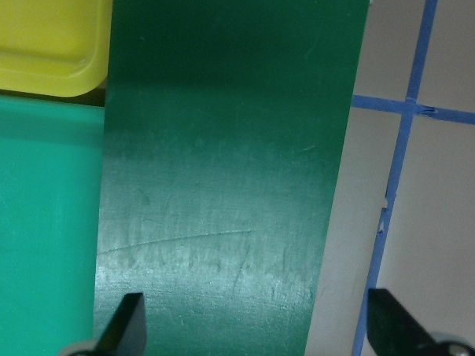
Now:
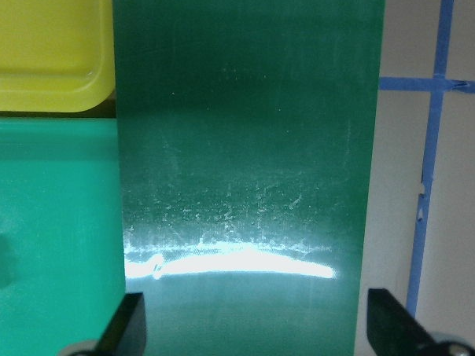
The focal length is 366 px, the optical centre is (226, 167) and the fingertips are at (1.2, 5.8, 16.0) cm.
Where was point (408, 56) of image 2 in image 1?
[384, 78]
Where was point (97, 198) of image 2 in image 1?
[77, 183]
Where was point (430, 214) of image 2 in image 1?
[390, 227]
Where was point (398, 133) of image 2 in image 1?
[367, 149]
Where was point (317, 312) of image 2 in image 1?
[274, 309]
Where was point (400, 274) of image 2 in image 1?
[358, 281]
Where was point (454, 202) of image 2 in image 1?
[413, 219]
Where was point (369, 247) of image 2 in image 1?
[331, 254]
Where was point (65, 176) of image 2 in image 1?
[48, 157]
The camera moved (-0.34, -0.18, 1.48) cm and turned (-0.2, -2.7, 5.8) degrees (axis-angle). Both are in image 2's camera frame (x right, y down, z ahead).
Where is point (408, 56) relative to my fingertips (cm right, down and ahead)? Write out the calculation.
In image 1: (384, 78)
Lens distortion: small
Corrected for the turn = (384, 78) rotated by (0.2, 2.7, -5.8) degrees = (395, 58)
Disparity in x = 395 - 408 = -13 px
Pixels from centre = 395 - 226 = 169 px
Depth = (focal length · move right - pixels from centre · move ahead) / disparity = (366 · (-0.34) - 169 · 1.48) / (-13) = (-124.44 - 250.12) / (-13) = -374.56 / (-13) = 28.8 cm
Right of the camera = (x - centre x) · depth / focal length = (408 - 226) · 28.8 / 366 = 14.3 cm
Down from the camera = (y - centre y) · depth / focal length = (56 - 167) · 28.8 / 366 = -8.7 cm
Offset = (right, down, depth) - fingertips = (14.3, -8.7, 28.8) - (1.2, 5.8, 16.0) = (13.1, -14.5, 12.8) cm
Would the fingertips close on that exact spot? no
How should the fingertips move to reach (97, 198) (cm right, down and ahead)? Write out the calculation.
In image 1: (77, 183)
Lens distortion: small
Corrected for the turn = (77, 183) rotated by (0.2, 2.7, -5.8) degrees = (99, 195)
Disparity in y = 195 - 198 = -3 px, too small to triangulate
Depth ≈ 28.4 cm
Right of the camera = (x - centre x) · depth / focal length = (97 - 226) · 28.4 / 366 = -10.0 cm
Down from the camera = (y - centre y) · depth / focal length = (198 - 167) · 28.4 / 366 = 2.4 cm
Offset = (right, down, depth) - fingertips = (-10.0, 2.4, 28.4) - (1.2, 5.8, 16.0) = (-11.2, -3.4, 12.4) cm
Would the fingertips close on that exact spot? no
